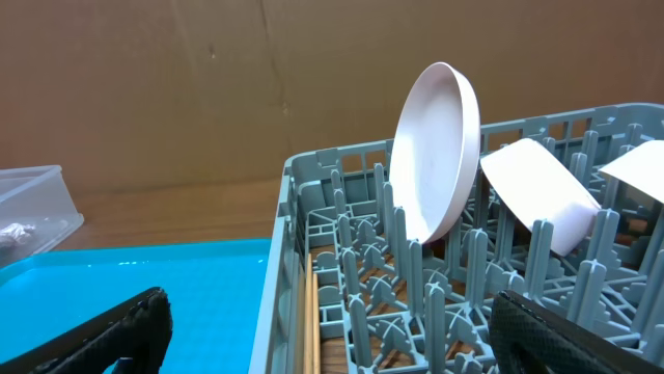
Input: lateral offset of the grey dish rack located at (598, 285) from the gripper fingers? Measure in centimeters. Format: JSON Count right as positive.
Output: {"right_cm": 17}
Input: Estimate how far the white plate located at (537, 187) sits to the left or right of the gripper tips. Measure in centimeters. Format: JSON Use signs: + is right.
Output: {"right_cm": 18}
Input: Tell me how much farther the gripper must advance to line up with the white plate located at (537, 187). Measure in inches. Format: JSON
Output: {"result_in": 7}
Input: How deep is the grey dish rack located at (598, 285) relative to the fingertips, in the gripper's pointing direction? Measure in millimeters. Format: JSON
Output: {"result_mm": 99}
